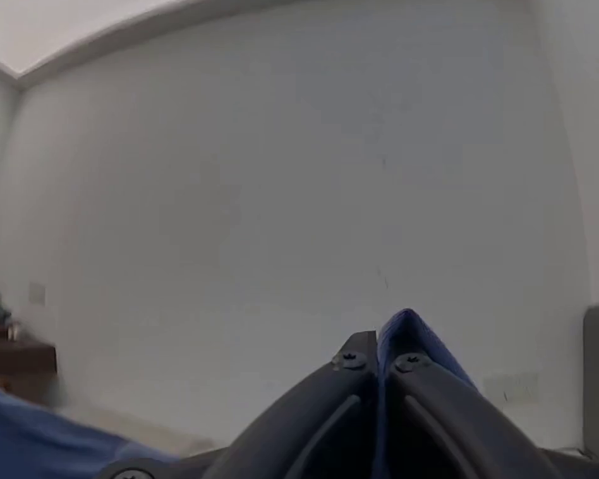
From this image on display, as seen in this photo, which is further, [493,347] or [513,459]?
[493,347]

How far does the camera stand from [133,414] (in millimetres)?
1376

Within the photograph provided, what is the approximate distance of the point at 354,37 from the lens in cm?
125.4

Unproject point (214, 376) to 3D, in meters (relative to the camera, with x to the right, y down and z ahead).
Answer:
(-0.324, 0.499, 1.260)

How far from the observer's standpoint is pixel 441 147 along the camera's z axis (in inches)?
42.94

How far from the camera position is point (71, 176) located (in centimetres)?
166.7

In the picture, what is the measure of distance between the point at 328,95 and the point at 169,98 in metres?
0.758

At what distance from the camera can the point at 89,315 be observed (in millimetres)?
1506

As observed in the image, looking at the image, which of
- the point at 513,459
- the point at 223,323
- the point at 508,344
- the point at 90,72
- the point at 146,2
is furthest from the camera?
the point at 90,72

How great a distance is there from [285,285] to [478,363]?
667 millimetres

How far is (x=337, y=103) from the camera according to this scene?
123.5 cm

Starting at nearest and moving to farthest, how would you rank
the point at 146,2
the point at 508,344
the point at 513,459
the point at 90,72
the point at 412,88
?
the point at 513,459 < the point at 508,344 < the point at 412,88 < the point at 146,2 < the point at 90,72

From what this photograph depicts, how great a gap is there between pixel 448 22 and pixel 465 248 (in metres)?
0.889

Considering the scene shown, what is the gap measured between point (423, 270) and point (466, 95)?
2.064 feet

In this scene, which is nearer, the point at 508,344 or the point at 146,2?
the point at 508,344

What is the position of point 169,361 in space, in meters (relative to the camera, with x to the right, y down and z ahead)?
(-0.521, 0.478, 1.331)

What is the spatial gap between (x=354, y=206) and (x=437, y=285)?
37.0cm

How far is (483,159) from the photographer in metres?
1.038

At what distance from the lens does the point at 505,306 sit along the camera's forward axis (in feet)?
3.173

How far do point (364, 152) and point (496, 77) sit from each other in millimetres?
564

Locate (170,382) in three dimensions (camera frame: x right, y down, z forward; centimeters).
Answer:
(-52.4, 56.4, 132.2)

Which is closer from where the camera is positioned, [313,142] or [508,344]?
[508,344]

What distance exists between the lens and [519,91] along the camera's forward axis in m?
1.013
